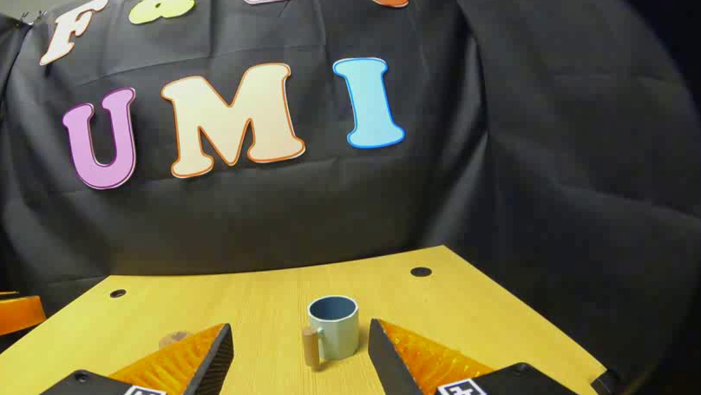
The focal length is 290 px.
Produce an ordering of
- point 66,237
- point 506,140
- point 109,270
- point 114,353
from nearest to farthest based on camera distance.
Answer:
point 114,353 → point 66,237 → point 109,270 → point 506,140

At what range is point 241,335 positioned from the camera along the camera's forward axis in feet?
1.381

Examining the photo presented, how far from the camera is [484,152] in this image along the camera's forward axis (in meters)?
0.876

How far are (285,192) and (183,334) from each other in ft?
1.628

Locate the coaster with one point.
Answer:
(172, 339)

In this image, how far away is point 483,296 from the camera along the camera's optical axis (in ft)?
1.689

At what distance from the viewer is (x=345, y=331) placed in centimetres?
35.2

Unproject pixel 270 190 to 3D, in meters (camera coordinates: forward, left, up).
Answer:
(0.745, 0.221, 0.023)

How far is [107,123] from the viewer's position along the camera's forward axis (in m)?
0.547

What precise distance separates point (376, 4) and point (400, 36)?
0.553 feet

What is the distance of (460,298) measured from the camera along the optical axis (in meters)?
0.523

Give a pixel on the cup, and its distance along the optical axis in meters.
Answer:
(333, 327), 0.346 meters

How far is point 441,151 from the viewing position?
85.5cm

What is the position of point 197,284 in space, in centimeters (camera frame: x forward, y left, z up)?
(61.6, 39.3, -26.1)

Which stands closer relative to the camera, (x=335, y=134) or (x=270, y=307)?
(x=270, y=307)

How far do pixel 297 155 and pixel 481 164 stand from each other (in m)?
0.613

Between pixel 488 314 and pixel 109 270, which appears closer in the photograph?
pixel 488 314

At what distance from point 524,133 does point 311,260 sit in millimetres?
829

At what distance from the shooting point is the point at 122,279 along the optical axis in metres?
0.596
